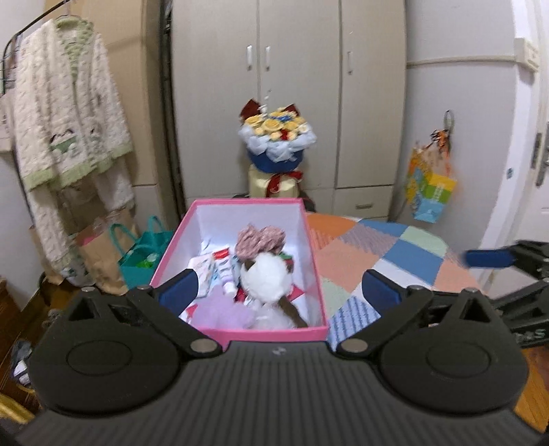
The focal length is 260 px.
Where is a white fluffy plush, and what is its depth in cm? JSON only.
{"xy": [267, 281], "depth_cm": 35.4}
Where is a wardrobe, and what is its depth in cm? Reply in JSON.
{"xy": [330, 58], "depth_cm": 93.0}
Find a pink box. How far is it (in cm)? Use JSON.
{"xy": [214, 220], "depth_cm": 49.4}
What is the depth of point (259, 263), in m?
0.37
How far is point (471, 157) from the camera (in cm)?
68.8
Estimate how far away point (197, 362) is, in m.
0.05
